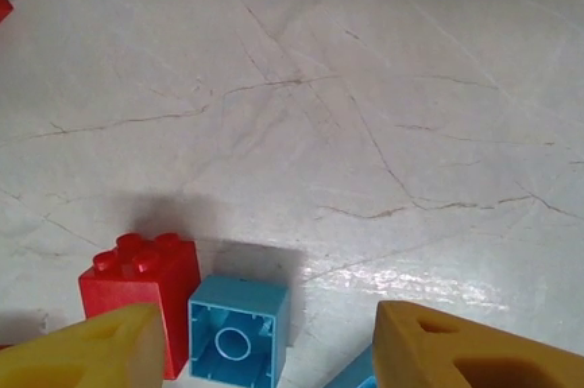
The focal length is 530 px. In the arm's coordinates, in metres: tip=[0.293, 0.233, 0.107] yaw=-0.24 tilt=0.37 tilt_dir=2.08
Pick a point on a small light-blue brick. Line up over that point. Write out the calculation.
Small light-blue brick: pixel (238, 333)
Going straight down, the gripper lands at: (335, 184)
Gap right in the picture ≈ -0.032 m
Gap up in the picture ≈ -0.051 m
Picture right, in the arm's axes = (cos(yaw), sin(yaw)) = (cos(-0.24), sin(-0.24)) = (0.971, -0.238)
Picture up, in the arm's axes = (-sin(yaw), cos(yaw)) = (0.238, 0.971)
Move = gap right * picture right + gap up * picture up = -0.032 * (0.971, -0.238) + (-0.051) * (0.238, 0.971) = (-0.043, -0.042) m
Goal = tip + move = (0.293, 0.233) + (-0.043, -0.042) = (0.250, 0.191) m
Distance to move = sqrt((-0.043)^2 + (-0.042)^2) = 0.060 m
Lined up before moving (within 0.02 m)? 0.060 >= 0.02, so no
